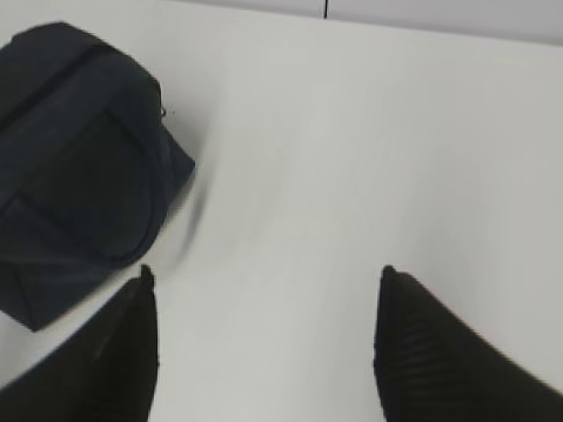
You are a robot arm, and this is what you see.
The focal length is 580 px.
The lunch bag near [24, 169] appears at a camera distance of 0.408 m.
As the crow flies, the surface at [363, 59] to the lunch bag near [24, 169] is 0.435 m.
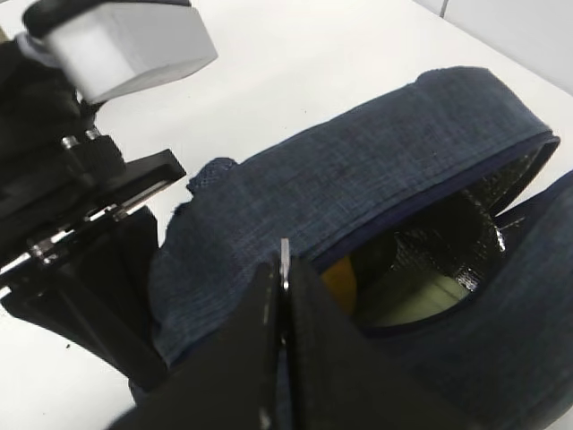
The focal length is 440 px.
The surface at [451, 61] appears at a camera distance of 0.503 m.
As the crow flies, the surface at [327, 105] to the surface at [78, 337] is 0.357 m.
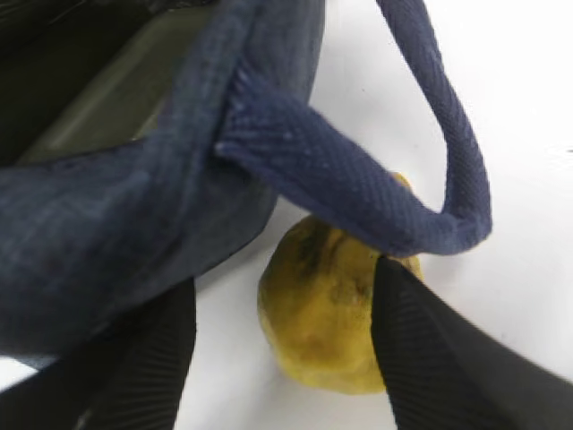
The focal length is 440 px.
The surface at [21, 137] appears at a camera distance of 0.200 m.
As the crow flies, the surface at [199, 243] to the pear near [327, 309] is 0.081 m.
